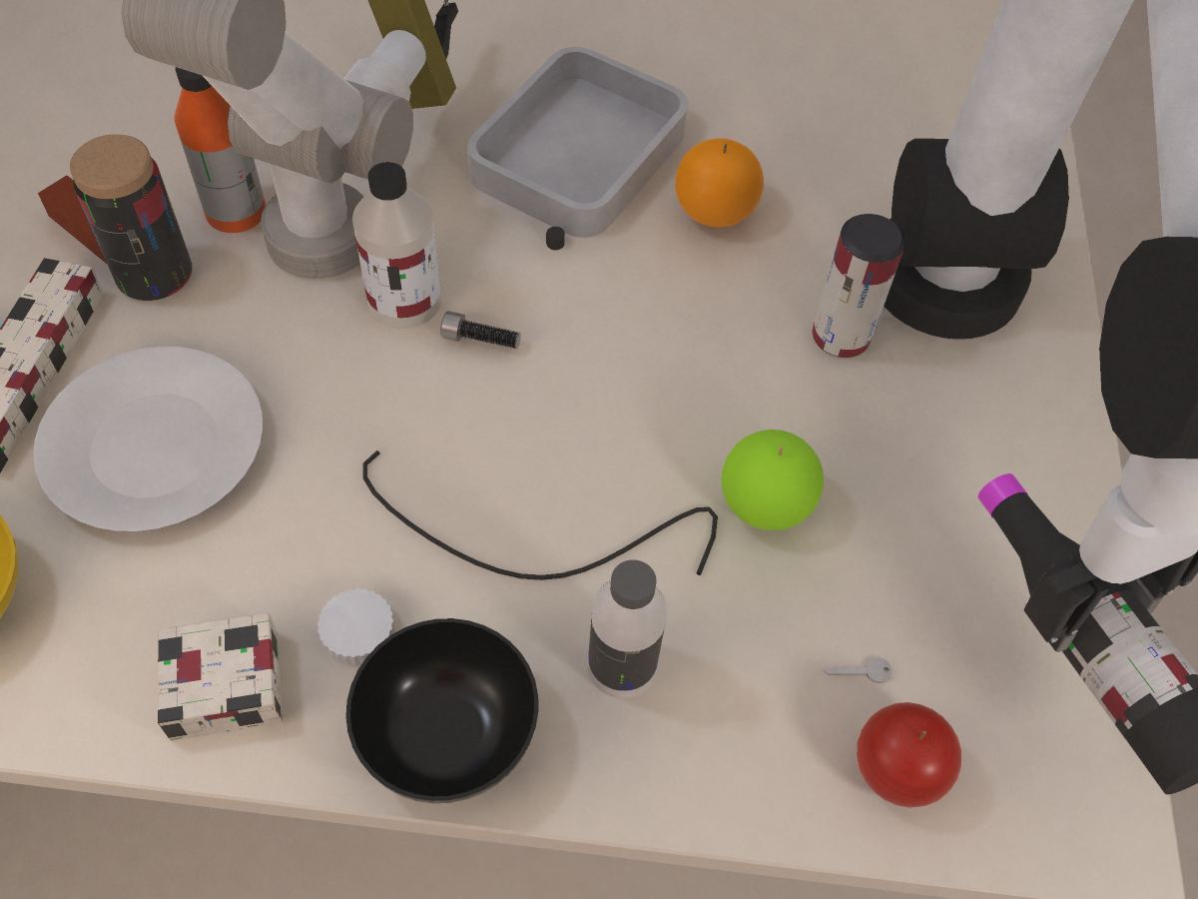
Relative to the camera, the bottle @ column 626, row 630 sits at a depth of 32.4 inches.
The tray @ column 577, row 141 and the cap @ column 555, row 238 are 5.6 inches apart.
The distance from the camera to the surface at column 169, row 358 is 41.2 inches.
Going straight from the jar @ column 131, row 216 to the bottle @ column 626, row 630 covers 21.4 inches.
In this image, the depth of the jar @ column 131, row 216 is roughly 39.7 inches.
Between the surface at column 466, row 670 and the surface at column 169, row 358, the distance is 15.3 inches.
